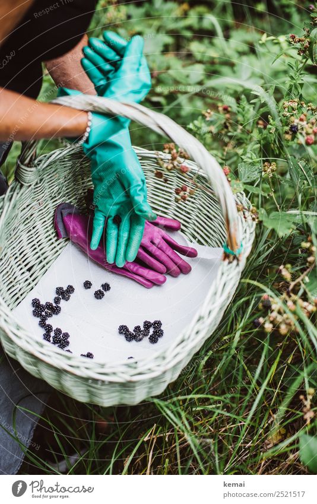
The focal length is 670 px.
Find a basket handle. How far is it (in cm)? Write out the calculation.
Pixel: (180, 140)
Edge pixels: (78, 94), (240, 228)
Apparent size = √((240 - 78)² + (228 - 94)²) = 210 px
True size ≈ 29.3 cm
Depth = focal length × true size / apparent size = 670 × 29.3 / 210 = 93.5 cm
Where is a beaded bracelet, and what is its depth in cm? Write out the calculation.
Pixel: (83, 135)
Edge pixels: (73, 146), (91, 115)
Apparent size = √((91 - 73)² + (146 - 115)²) = 36 px
True size ≈ 5.6 cm
Depth = focal length × true size / apparent size = 670 × 5.6 / 36 = 104.2 cm
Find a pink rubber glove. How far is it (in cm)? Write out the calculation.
Pixel: (147, 252)
Edge pixels: (54, 223), (190, 266)
Apparent size = √((190 - 54)² + (266 - 223)²) = 143 px
True size ≈ 25.1 cm
Depth = focal length × true size / apparent size = 670 × 25.1 / 143 = 117.6 cm
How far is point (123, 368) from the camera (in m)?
0.91
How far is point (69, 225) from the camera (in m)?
1.17
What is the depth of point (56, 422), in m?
1.15
